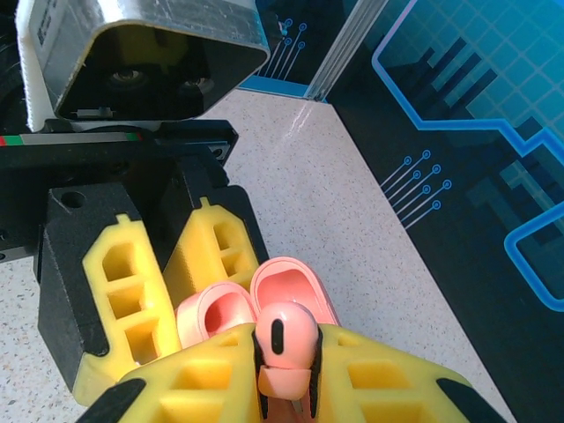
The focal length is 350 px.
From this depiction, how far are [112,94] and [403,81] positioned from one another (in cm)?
72.6

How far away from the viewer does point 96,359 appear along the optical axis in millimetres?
87

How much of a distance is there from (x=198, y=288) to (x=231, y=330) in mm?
45

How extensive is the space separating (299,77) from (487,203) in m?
0.534

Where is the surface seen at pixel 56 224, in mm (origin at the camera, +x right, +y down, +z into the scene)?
(-62, 3, 93)

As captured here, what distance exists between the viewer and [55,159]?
0.328ft

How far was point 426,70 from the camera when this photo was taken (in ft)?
2.165

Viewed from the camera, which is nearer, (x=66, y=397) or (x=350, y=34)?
(x=66, y=397)

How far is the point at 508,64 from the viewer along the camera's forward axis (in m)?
0.542

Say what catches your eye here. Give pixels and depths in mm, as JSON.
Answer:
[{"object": "pink earbud", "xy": [284, 339], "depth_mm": 76}, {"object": "open case", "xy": [295, 282], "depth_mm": 105}]

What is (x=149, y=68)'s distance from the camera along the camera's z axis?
76mm

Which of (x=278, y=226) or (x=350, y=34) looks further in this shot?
(x=350, y=34)

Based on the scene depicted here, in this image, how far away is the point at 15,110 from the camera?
0.454ft

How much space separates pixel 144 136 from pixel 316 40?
30.63 inches

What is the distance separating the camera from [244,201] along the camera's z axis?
136 millimetres

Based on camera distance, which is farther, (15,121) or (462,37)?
(462,37)

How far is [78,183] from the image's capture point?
4.36 inches

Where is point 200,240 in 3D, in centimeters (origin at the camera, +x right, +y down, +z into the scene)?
(-2.9, 0.9, 12.1)
